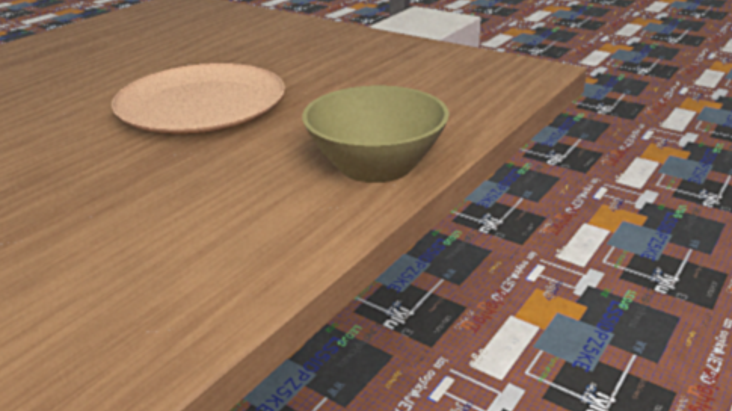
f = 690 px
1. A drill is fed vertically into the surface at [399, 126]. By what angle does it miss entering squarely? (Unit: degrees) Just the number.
57
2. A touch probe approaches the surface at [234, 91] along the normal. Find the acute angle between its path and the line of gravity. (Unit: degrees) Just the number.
0
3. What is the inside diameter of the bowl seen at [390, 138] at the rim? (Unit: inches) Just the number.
4.1
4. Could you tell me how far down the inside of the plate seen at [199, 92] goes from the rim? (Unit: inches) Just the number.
0.5
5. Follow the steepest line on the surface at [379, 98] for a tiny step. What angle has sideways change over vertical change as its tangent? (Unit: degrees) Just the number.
24
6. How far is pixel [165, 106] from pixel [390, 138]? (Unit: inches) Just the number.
9.0
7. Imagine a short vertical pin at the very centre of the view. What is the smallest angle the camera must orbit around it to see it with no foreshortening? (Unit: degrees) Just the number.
31
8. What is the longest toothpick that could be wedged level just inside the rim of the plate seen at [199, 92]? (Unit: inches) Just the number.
6.2
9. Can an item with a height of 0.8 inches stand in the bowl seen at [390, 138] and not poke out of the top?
Yes.
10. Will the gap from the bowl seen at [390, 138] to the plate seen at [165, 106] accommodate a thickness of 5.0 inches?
No.
